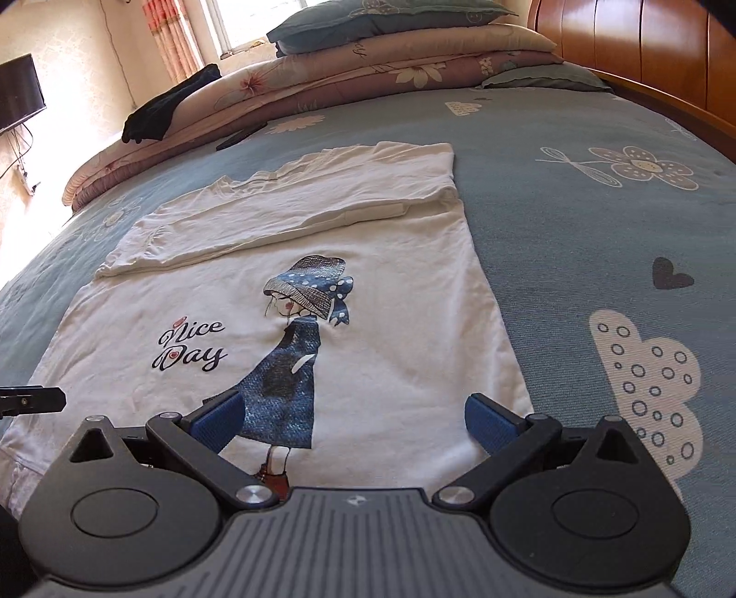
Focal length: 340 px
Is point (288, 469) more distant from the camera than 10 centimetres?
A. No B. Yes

B

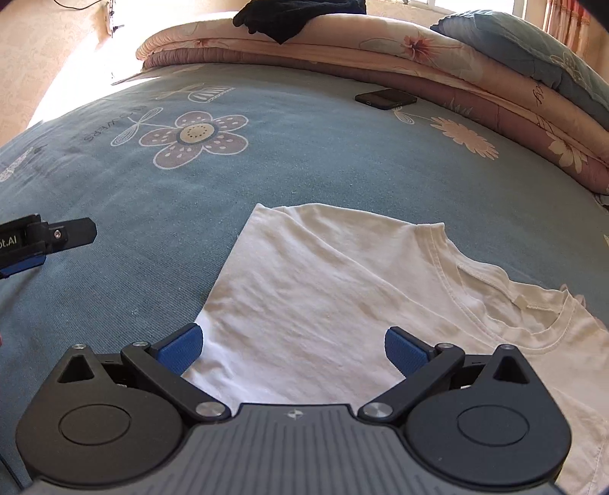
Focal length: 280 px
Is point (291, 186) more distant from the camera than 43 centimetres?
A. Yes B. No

B

